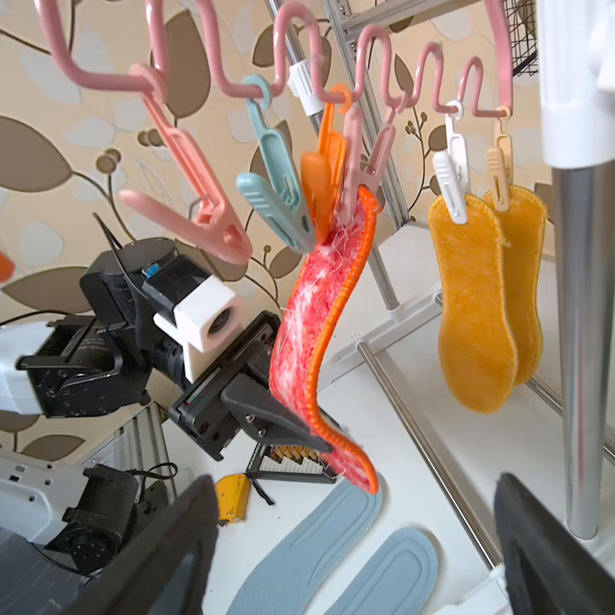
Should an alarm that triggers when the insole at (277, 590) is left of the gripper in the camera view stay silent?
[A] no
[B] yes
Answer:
[A]
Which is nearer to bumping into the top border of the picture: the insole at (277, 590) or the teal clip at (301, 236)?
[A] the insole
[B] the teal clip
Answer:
[B]
